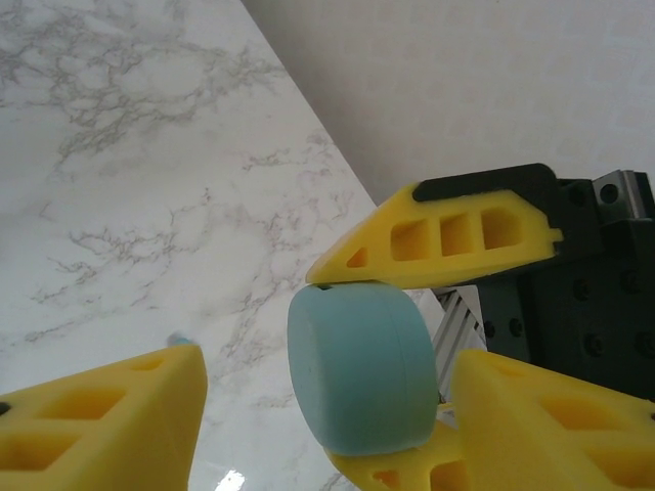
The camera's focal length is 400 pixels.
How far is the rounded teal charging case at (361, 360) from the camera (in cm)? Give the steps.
Real size ~ 3.9 cm
Edge pixels: (355, 283), (370, 454)
Apparent size = sqrt((370 - 355)**2 + (454 - 283)**2) = 172 px
Distance from the camera = focal length * real size / apparent size = 400 * 3.9 / 172 = 9.1 cm
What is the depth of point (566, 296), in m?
0.124
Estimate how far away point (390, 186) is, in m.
0.711
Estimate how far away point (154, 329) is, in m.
0.342
